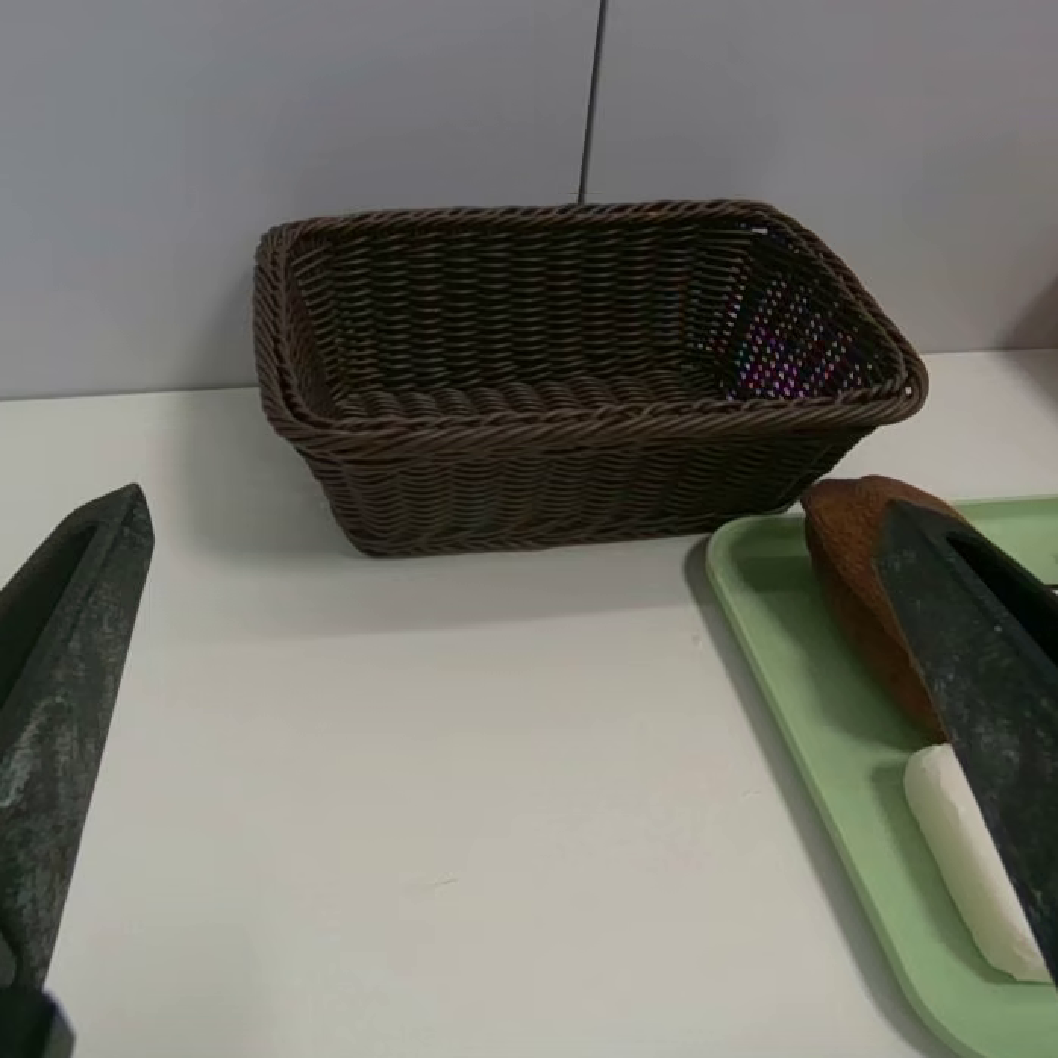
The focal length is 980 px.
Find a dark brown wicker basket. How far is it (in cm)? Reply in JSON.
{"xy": [588, 373], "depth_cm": 59.2}
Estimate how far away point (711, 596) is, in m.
0.467
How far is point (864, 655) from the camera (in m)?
0.420
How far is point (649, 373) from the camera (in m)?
0.593
